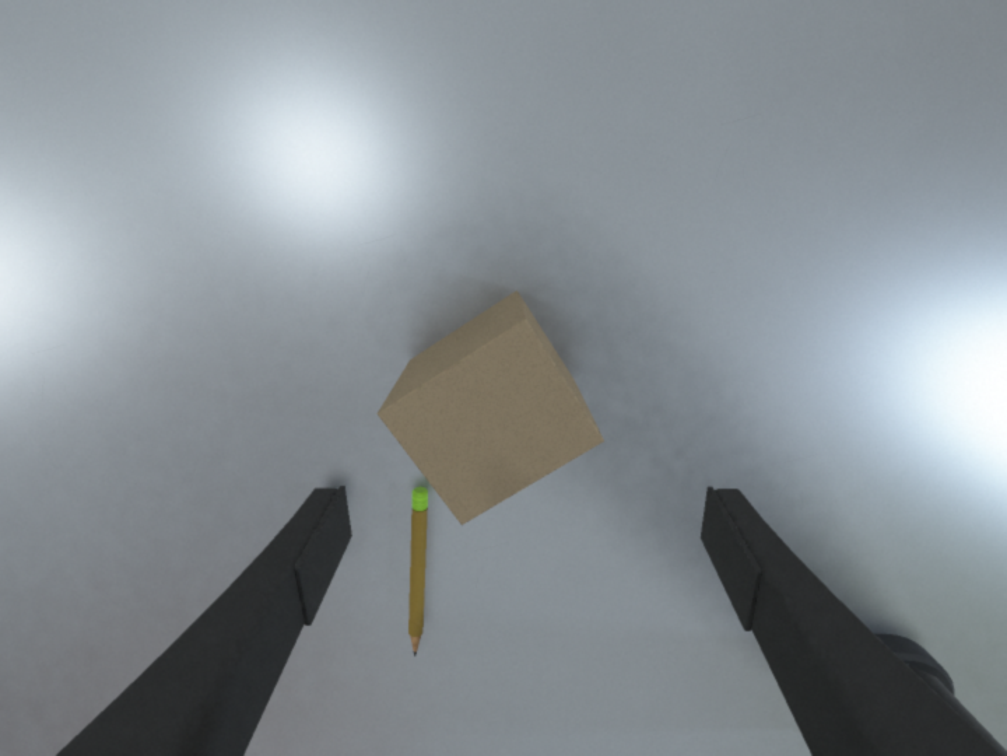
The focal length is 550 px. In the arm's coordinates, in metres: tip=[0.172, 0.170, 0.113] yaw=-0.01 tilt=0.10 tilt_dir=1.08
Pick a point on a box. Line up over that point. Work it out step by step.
Box: pixel (488, 410)
Spot straight below the gripper: (514, 408)
Error right in the image ≈ -0.010 m
Error up in the image ≈ 0.000 m
Image right, in the arm's axes = (cos(yaw), sin(yaw)) = (cos(-0.01), sin(-0.01)) = (1.000, -0.010)
Image up, in the arm's axes = (-sin(yaw), cos(yaw)) = (0.010, 1.000)
Move = error right * image right + error up * image up = -0.010 * (1.000, -0.010) + 0.000 * (0.010, 1.000) = (-0.010, 0.000) m
Goal = tip + move = (0.172, 0.170) + (-0.010, 0.000) = (0.162, 0.170) m
Distance to move = sqrt((-0.010)^2 + 0.000^2) = 0.010 m
Lined up before moving (within 0.02 m)? 0.010 < 0.02, so yes
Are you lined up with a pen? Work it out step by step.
Pen: pixel (417, 564)
Spot straight below the gripper: (514, 408)
Error right in the image ≈ -0.059 m
Error up in the image ≈ -0.131 m
Image right, in the arm's axes = (cos(yaw), sin(yaw)) = (cos(-0.01), sin(-0.01)) = (1.000, -0.010)
Image up, in the arm's axes = (-sin(yaw), cos(yaw)) = (0.010, 1.000)
Move = error right * image right + error up * image up = -0.059 * (1.000, -0.010) + (-0.131) * (0.010, 1.000) = (-0.060, -0.130) m
Goal = tip + move = (0.172, 0.170) + (-0.060, -0.130) = (0.112, 0.040) m
Distance to move = sqrt((-0.060)^2 + (-0.130)^2) = 0.143 m
Lined up (within 0.02 m)? 0.143 >= 0.02, so no
